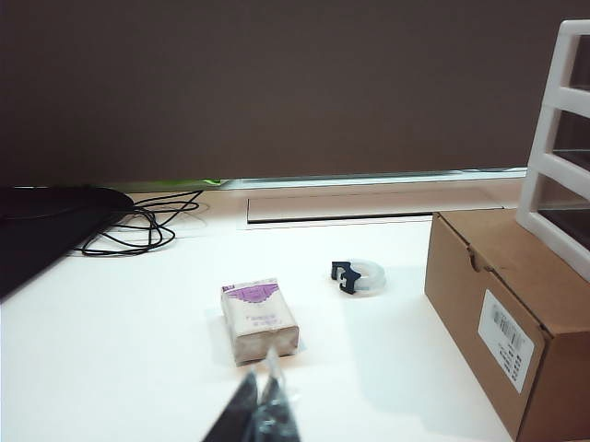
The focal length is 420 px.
Looking at this photo, what's the depth of the point at <367, 228>?
A) 96.4 centimeters
B) 284.8 centimeters
C) 56.1 centimeters
D) 165.7 centimeters
C
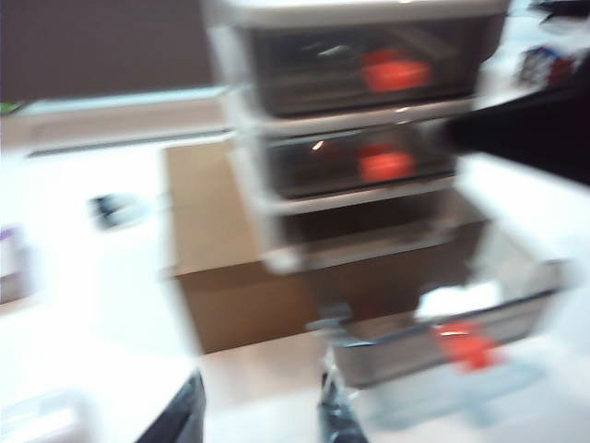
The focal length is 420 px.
Looking at this photo, what's the depth of the point at <542, 389>?
A) 31.0 centimeters
B) 18.7 centimeters
A
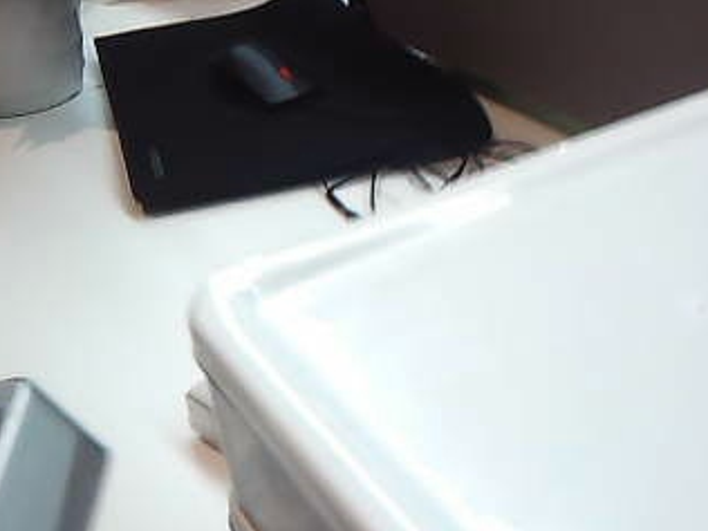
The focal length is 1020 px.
Looking at this photo, what's the depth of the point at <615, 25>?
A) 113.8 centimeters
B) 71.9 centimeters
B
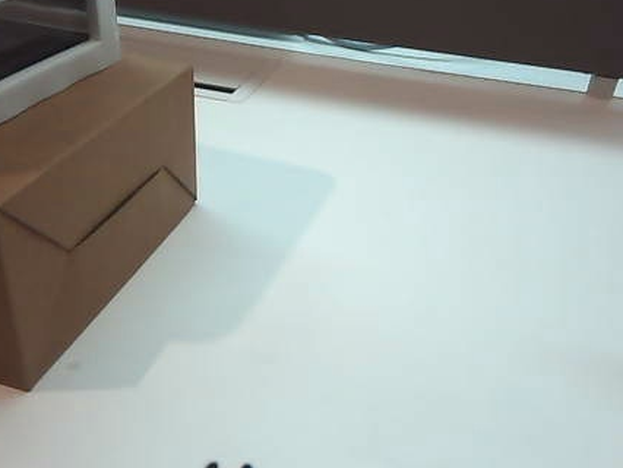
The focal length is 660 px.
Looking at this photo, what's the depth of the point at <430, 236>?
A) 64.8 centimeters
B) 41.2 centimeters
B
